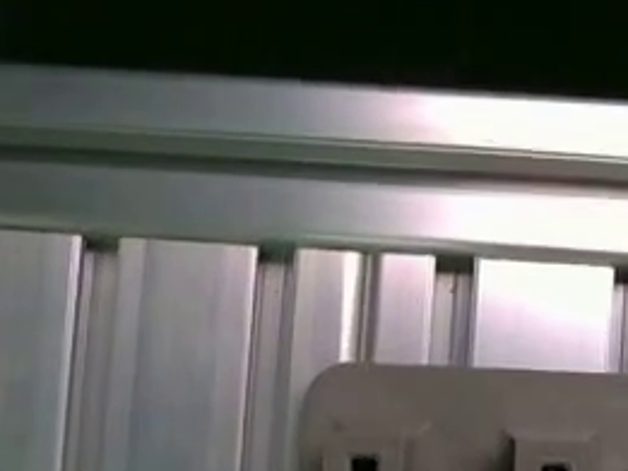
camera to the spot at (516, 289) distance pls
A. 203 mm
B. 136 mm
A. 203 mm
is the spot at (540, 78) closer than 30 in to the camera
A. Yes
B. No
B. No
